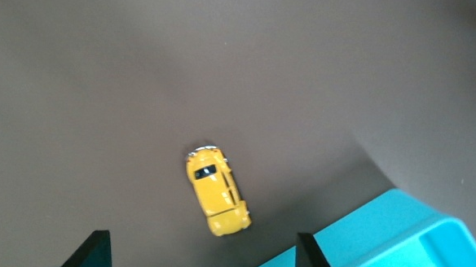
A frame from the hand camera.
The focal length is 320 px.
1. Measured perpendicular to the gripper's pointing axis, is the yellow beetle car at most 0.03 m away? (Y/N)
Y.
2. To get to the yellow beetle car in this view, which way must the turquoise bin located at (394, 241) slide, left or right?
Left.
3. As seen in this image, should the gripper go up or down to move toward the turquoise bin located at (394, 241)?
Down.
